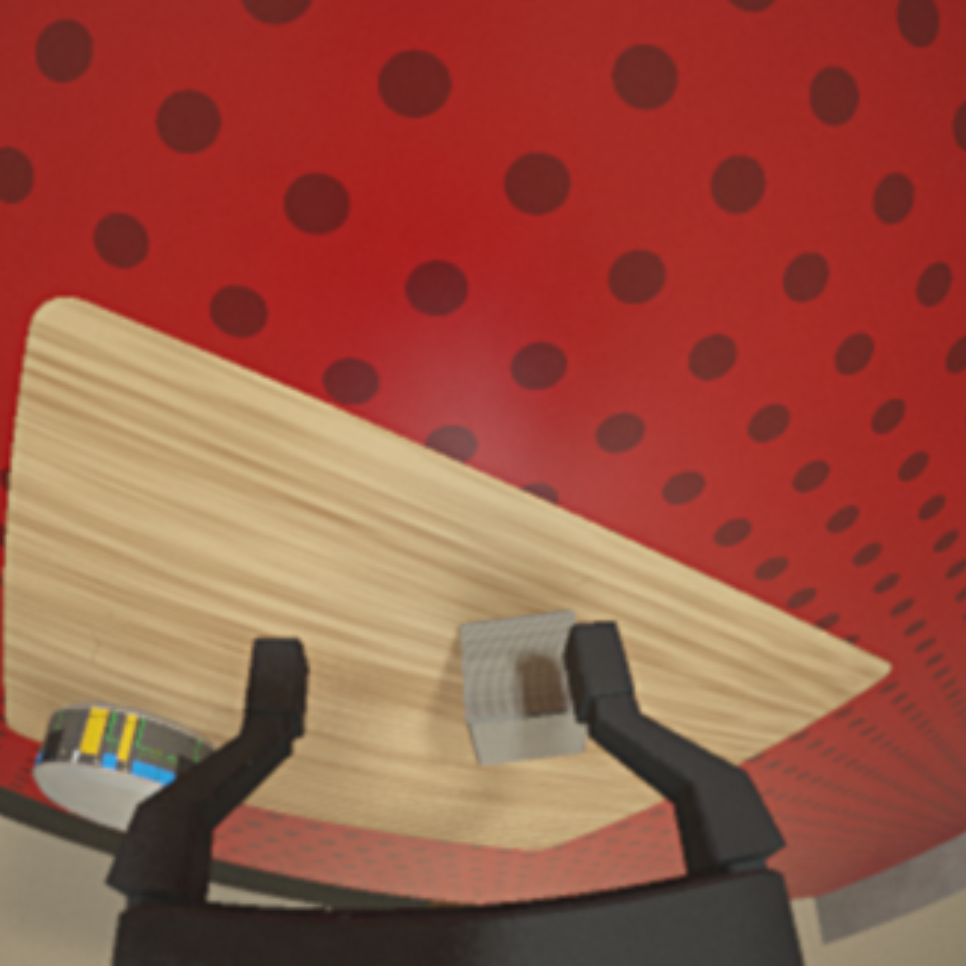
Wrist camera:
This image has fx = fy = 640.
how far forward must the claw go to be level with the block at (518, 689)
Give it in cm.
1.0 centimeters.
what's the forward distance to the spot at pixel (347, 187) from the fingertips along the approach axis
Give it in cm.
3.2 centimeters.
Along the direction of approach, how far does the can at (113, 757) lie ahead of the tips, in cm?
1.7 centimeters.
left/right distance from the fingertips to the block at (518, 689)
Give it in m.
Right by 0.024 meters.
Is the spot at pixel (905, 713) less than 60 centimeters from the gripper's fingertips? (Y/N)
Y.
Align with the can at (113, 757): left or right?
Left.
